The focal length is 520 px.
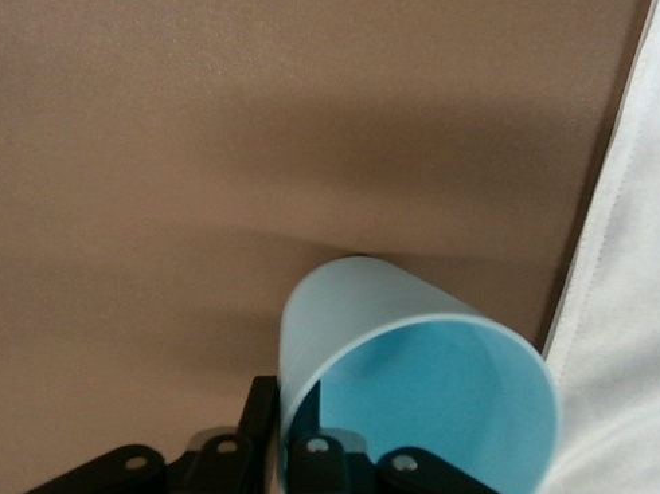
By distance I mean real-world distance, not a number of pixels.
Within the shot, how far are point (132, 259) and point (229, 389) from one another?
0.070 metres

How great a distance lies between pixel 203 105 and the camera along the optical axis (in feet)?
0.632

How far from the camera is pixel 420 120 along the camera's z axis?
196mm

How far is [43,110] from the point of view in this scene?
0.192 meters

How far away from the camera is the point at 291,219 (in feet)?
0.677

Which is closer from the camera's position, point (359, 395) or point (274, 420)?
point (274, 420)

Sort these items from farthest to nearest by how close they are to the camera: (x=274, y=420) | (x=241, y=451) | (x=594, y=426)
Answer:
1. (x=594, y=426)
2. (x=274, y=420)
3. (x=241, y=451)

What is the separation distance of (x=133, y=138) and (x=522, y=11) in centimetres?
15.1

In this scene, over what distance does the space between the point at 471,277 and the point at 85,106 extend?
0.542 ft

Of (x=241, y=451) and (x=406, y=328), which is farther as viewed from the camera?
(x=406, y=328)

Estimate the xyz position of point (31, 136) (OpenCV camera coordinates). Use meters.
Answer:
(-0.114, -0.043, 0.194)

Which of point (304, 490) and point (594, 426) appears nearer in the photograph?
point (304, 490)

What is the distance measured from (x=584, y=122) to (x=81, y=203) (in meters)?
0.197

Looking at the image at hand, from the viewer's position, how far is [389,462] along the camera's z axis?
11.3 centimetres

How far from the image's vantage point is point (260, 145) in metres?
0.198

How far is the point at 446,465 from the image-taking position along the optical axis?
11.2 cm

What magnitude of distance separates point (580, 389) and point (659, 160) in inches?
4.01

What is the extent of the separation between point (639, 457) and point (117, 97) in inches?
10.72

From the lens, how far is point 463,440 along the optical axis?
18.0 centimetres

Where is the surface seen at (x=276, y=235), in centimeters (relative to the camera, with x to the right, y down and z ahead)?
(-2.2, -0.5, 20.8)

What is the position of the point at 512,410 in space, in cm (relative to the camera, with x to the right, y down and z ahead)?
(5.9, 5.2, 17.0)

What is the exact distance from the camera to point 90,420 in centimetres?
23.2

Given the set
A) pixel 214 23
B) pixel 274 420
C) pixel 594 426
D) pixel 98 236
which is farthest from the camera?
pixel 594 426
